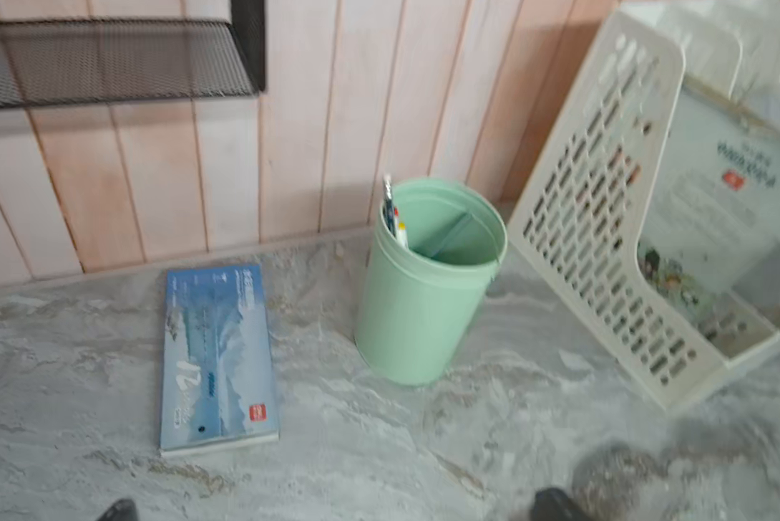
[request] Scanning the photo from top to bottom, which of the mint green cup located at (419, 302) or the blue-covered booklet located at (219, 405) would you reach first?
[reply] the mint green cup
[request] If a scanner moves across this frame left to right, which of the blue-covered booklet located at (219, 405) or the mint green cup located at (419, 302) gets scanned earlier?
[reply] the blue-covered booklet
[request] If the picture were reflected across its vertical centre line, is the mint green cup located at (419, 302) then to the right or left of the blue-covered booklet located at (219, 405)?
[reply] left
[request] Rejecting the object shown higher in the frame, which of the mint green cup located at (419, 302) or the blue-covered booklet located at (219, 405) would be chosen?
[reply] the blue-covered booklet
